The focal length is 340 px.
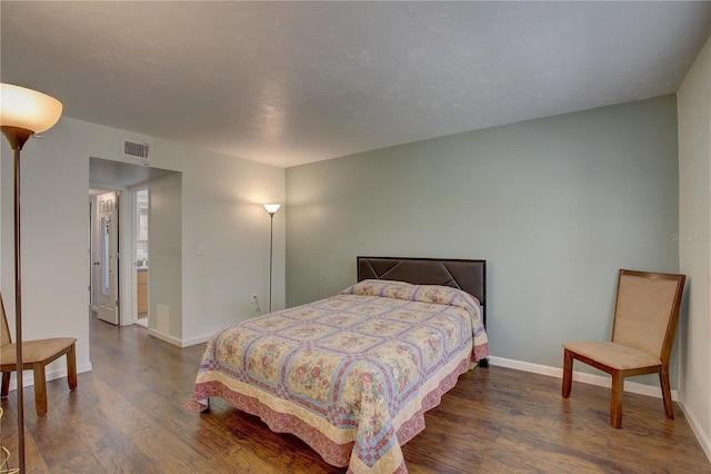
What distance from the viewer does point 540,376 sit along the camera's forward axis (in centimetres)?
311

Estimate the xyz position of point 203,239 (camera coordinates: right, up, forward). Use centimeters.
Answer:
(-190, -3, 421)

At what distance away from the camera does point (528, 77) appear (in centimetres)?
239

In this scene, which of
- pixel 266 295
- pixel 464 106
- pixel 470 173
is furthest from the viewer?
pixel 266 295

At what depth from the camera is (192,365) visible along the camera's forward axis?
11.1 ft

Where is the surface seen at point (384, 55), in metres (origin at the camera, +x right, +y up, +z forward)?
(0.18, 1.12, 2.08)

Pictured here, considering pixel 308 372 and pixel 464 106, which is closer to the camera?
pixel 308 372

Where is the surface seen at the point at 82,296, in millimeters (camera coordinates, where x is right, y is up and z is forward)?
(-2614, -570, 3225)

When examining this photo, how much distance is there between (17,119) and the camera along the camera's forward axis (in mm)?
1422

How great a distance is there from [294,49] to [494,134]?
2275 mm

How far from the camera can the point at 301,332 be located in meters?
2.38

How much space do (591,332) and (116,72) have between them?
423 cm

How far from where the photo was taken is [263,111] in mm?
2969

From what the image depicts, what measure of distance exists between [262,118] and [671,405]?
3.89 metres

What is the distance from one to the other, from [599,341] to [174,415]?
3446 millimetres

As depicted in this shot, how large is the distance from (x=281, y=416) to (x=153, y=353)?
2516 millimetres

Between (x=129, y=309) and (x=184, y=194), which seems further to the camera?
(x=129, y=309)

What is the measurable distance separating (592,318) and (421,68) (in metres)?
2.57

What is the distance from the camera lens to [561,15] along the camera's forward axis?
1731mm

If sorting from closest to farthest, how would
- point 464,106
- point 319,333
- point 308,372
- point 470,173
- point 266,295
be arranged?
point 308,372, point 319,333, point 464,106, point 470,173, point 266,295

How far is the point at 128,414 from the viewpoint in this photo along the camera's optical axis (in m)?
2.41

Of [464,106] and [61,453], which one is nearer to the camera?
[61,453]

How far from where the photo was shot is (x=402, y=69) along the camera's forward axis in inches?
89.0
